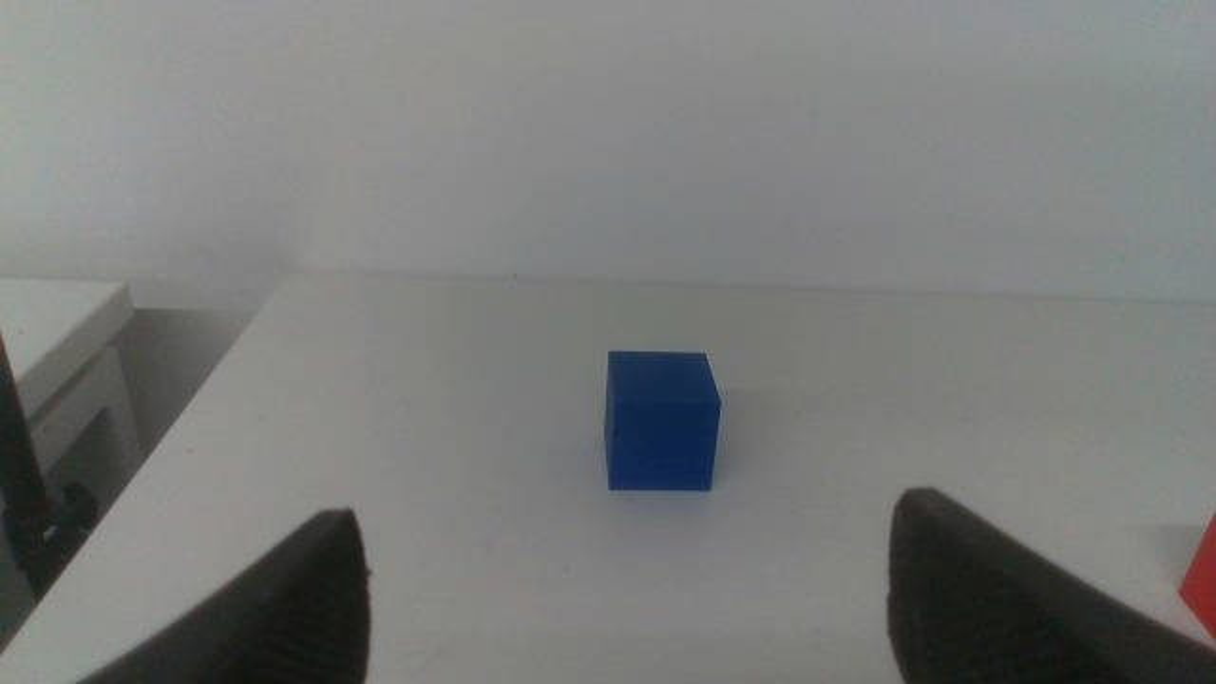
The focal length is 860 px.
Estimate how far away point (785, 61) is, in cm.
56.4
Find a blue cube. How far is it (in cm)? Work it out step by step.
Location: (665, 401)
Opposite edges: (662, 352), (662, 489)
Size in the image = 489 - 352 = 137 px
Physical size ≈ 6.7 cm
Depth = focal length * physical size / size in the image = 860 * 6.7 / 137 = 42.1 cm
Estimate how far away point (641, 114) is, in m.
0.58
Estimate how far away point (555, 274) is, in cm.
62.9
